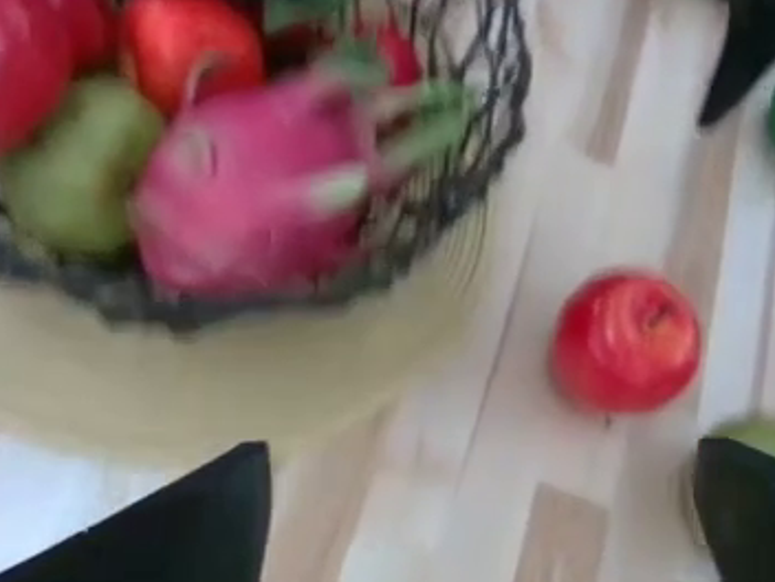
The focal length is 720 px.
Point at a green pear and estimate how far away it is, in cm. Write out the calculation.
Position in the image: (67, 177)
Endpoints: (31, 234), (155, 109)
Size in the image = √((155 - 31)² + (234 - 109)²) = 176 px
Actual size ≈ 7.9 cm
Distance = focal length × actual size / size in the image = 720 × 7.9 / 176 = 32.3 cm
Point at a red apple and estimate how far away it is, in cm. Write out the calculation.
Position in the image: (624, 362)
Endpoints: (553, 341), (699, 341)
Size in the image = 699 - 553 = 146 px
Actual size ≈ 7.5 cm
Distance = focal length × actual size / size in the image = 720 × 7.5 / 146 = 37.0 cm
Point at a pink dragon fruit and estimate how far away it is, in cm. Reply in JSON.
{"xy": [267, 166], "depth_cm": 28.8}
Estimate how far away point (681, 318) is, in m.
0.373
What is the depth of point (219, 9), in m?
0.349
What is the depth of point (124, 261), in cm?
34.7
